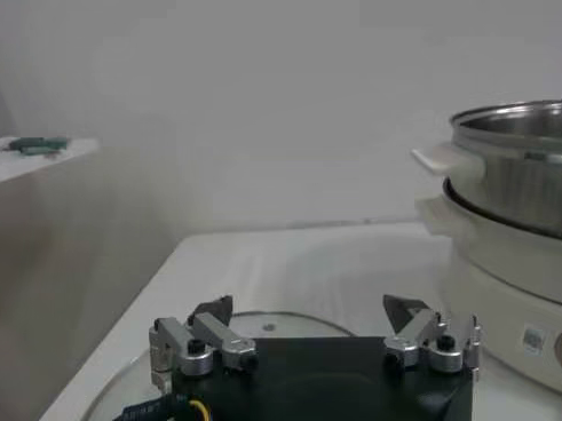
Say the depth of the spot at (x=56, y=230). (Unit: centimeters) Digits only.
77.7
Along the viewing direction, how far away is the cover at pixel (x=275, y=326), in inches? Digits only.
17.3
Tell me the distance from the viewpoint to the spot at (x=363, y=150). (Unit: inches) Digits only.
26.4
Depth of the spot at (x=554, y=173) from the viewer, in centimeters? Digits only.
25.5
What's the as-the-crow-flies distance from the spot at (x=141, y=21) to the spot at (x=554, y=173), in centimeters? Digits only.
62.7
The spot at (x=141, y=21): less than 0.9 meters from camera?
yes
